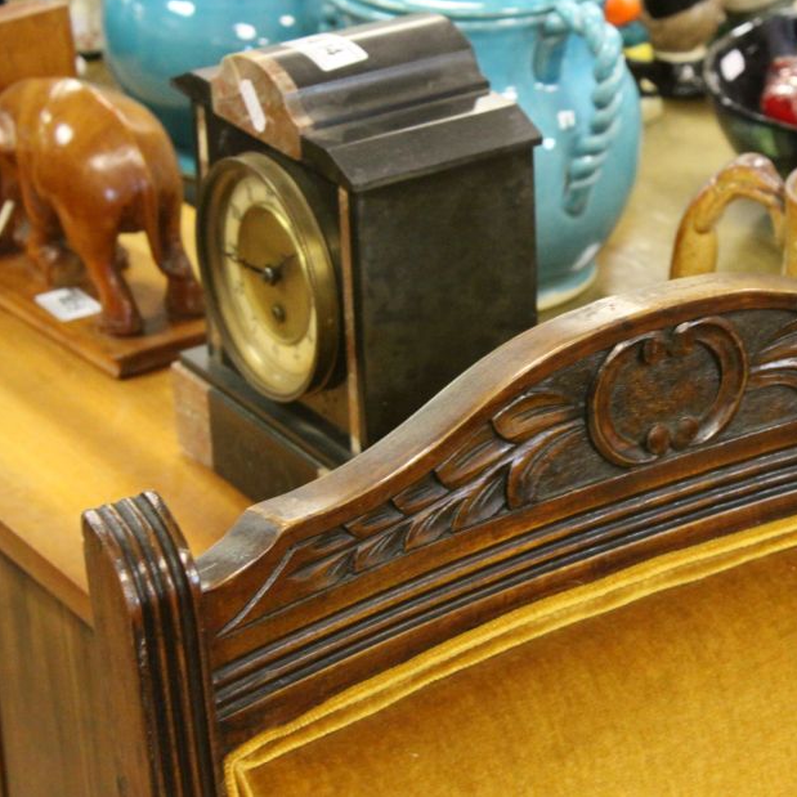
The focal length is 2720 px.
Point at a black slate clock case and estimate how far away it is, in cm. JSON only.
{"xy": [381, 229], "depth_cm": 132.7}
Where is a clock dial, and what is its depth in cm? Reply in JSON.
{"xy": [268, 277], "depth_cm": 139.3}
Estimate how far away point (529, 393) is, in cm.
106.0
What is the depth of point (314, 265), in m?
1.348
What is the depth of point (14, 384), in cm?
156.3
